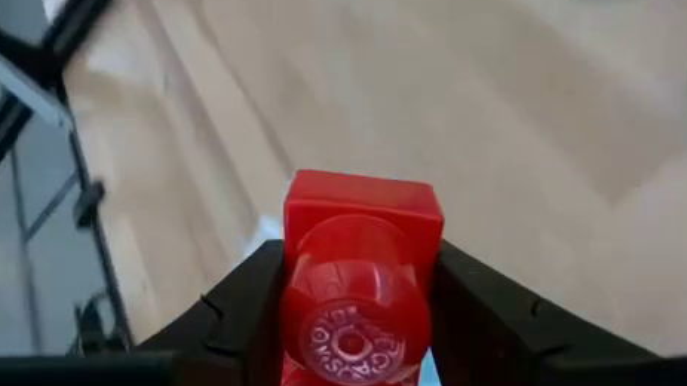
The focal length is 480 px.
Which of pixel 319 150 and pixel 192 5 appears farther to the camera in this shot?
pixel 192 5

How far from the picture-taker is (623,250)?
246mm

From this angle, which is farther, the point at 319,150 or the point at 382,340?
the point at 319,150

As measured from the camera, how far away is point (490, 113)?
295 mm

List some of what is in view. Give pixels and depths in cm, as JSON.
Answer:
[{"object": "small red block", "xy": [356, 284], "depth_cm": 7.7}]

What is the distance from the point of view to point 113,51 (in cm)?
56.1

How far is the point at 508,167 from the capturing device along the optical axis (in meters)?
0.283

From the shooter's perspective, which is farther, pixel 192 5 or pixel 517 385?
pixel 192 5

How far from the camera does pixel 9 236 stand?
7.885 ft

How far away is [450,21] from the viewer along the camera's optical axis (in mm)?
321

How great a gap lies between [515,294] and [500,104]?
0.235 meters

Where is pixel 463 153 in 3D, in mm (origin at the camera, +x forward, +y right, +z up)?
(299, 72, 24)

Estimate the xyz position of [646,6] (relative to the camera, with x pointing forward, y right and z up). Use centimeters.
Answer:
(26.1, 15.9, 9.9)

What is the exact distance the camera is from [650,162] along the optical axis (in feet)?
0.809

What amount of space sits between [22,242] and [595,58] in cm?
272.5

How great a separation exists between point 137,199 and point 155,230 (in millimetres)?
49

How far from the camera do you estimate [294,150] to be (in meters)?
0.371

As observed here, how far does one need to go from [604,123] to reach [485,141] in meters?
0.061
